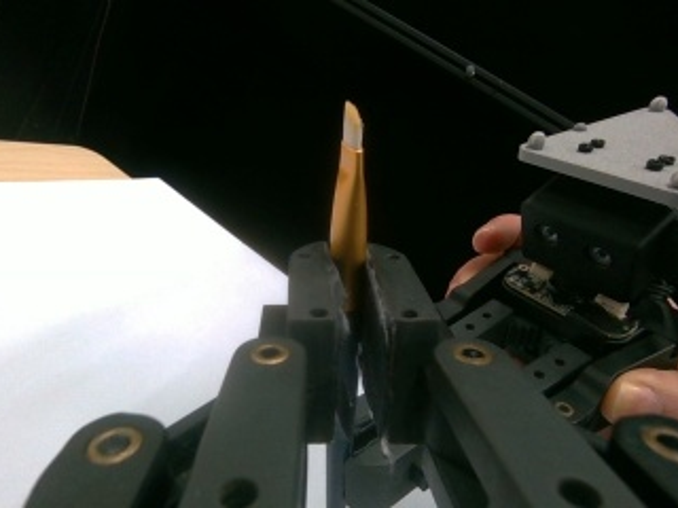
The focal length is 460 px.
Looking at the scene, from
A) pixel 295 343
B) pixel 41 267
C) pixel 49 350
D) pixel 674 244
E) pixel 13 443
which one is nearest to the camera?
pixel 295 343

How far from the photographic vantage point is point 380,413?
0.09 metres

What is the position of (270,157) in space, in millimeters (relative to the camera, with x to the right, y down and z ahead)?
(-174, -241, 1140)

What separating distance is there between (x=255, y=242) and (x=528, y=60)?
745mm

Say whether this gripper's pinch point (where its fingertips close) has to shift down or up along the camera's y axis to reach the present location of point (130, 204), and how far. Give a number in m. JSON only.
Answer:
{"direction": "up", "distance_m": 0.054}

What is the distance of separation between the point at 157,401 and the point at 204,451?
0.22m

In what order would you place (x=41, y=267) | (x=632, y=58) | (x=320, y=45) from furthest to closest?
(x=320, y=45)
(x=632, y=58)
(x=41, y=267)

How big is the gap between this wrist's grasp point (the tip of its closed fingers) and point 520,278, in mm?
98

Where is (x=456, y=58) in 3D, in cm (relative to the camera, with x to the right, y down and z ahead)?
(24.9, -42.0, 100.5)

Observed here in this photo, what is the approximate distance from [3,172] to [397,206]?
83.1 cm

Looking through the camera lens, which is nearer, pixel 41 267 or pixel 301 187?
pixel 41 267

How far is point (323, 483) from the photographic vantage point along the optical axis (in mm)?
257

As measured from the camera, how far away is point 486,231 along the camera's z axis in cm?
20.0

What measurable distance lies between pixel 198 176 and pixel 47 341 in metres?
1.03

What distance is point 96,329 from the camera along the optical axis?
26.0 centimetres

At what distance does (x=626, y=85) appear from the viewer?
94.7cm

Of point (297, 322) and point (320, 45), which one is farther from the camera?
point (320, 45)

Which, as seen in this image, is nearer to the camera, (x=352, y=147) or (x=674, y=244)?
(x=352, y=147)

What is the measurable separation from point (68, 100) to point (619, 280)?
141.2cm

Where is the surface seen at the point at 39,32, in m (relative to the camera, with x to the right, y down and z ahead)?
(-0.722, -0.534, 1.043)

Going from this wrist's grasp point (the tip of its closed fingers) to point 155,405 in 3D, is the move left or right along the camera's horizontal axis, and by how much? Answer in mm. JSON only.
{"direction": "left", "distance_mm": 99}

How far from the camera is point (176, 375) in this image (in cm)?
26.6

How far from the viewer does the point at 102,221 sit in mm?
362

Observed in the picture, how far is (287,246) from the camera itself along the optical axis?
1170mm

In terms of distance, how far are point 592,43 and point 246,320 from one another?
3.107ft

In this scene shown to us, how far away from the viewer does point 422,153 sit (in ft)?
3.46

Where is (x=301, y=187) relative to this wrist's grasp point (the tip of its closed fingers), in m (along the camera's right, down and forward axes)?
(-0.094, -0.172, 1.017)
